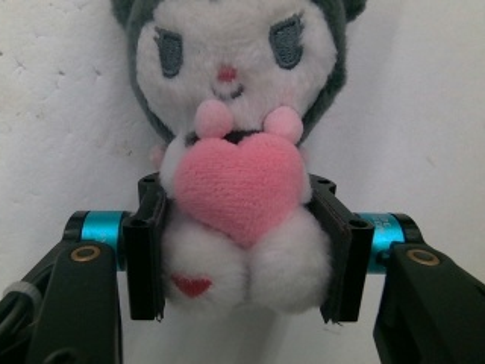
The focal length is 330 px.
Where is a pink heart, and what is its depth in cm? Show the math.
Pixel: (238, 181)
Edge pixels: (189, 149), (291, 209)
Apparent size = √((291 - 189)² + (209 - 149)²) = 118 px
Physical size ≈ 2.2 cm
Depth = focal length × physical size / apparent size = 330 × 2.2 / 118 = 6.2 cm
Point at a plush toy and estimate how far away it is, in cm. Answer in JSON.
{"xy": [238, 59], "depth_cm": 6.5}
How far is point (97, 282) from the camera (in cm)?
6.2
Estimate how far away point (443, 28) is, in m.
0.134
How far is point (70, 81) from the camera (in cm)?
12.7
